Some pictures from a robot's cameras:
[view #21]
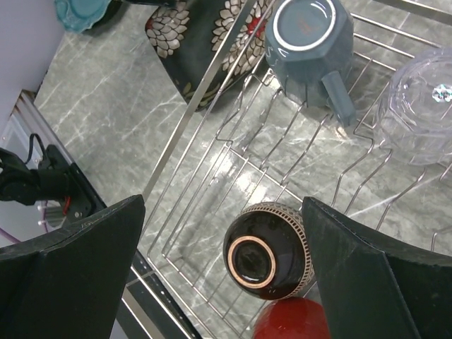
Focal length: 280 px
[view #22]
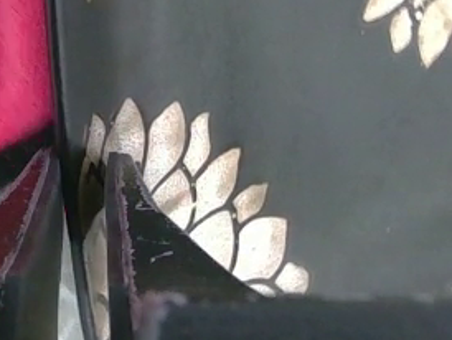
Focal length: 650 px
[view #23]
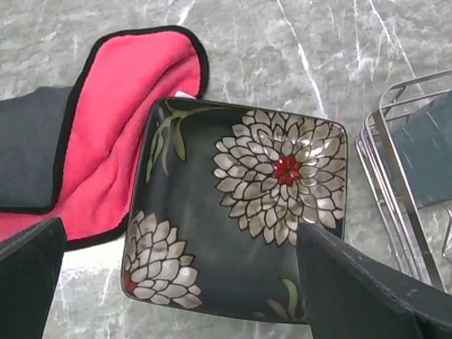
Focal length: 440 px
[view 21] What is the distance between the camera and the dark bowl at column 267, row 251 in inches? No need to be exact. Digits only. 11
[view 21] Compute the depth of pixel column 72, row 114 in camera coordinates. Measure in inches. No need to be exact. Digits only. 23
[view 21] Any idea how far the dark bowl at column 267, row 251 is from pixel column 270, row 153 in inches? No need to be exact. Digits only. 6
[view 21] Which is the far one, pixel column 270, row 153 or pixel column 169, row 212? pixel column 169, row 212
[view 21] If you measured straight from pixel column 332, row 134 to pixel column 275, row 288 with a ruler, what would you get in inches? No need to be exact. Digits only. 7
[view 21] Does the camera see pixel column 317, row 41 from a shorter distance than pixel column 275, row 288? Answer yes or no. yes
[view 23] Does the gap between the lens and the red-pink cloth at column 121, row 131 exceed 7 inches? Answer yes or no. yes
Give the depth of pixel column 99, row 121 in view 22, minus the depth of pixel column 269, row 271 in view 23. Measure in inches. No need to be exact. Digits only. -10
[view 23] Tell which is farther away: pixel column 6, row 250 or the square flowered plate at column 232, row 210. square flowered plate at column 232, row 210
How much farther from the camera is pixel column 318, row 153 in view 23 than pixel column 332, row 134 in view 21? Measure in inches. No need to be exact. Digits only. 4
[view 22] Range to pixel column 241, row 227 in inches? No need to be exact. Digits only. 7
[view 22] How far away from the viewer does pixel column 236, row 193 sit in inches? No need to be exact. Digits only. 7
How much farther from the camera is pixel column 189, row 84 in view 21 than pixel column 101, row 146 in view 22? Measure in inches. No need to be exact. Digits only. 10
